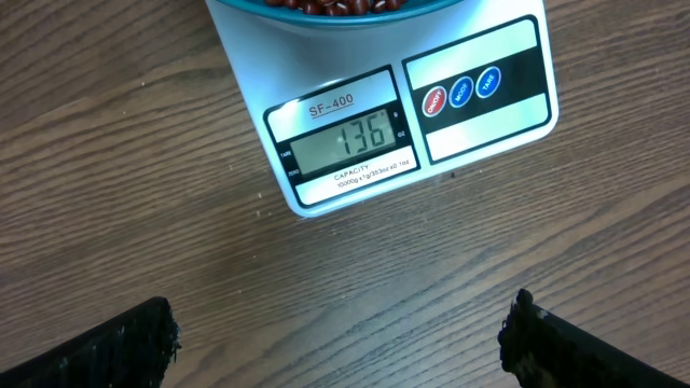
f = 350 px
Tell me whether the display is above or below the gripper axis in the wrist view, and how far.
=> Just 1.8 centimetres up.
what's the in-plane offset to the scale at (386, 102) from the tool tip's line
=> Roughly 2.1 centimetres to the right and 3.6 centimetres up.
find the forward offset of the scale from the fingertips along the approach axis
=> Approx. 10.8 centimetres.
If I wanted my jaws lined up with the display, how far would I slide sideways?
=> Around 0.4 centimetres to the right.
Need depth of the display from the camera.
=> Estimated at 18.1 centimetres.
